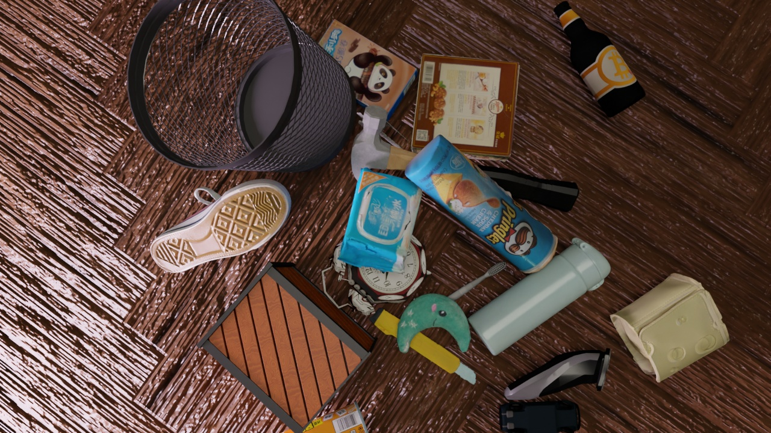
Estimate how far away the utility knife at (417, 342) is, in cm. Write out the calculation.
Edges: (373, 314), (476, 379)
True span across the line of sight: about 17.8 cm
Span in the image = sqrt((476 - 373)^2 + (379 - 314)^2) = 122 px
Focal length: about 550 px
Depth = focal length * true span / span in the image = 550 * 17.8 / 122 = 80.2 cm
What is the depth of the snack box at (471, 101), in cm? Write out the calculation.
Edges: (416, 102), (515, 112)
True span across the line of sight: about 14.8 cm
Span in the image = sqrt((515 - 416)^2 + (112 - 102)^2) = 100 px
Depth = focal length * true span / span in the image = 550 * 14.8 / 100 = 81.4 cm
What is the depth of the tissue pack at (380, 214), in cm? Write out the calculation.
Edges: (393, 175), (369, 267)
True span across the line of sight: about 12.8 cm
Span in the image = sqrt((393 - 369)^2 + (267 - 175)^2) = 95 px
Depth = focal length * true span / span in the image = 550 * 12.8 / 95 = 74.1 cm
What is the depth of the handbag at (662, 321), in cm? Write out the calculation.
Edges: (628, 350), (713, 300)
True span across the line of sight: about 13.6 cm
Span in the image = sqrt((713 - 628)^2 + (350 - 300)^2) = 99 px
Depth = focal length * true span / span in the image = 550 * 13.6 / 99 = 75.6 cm
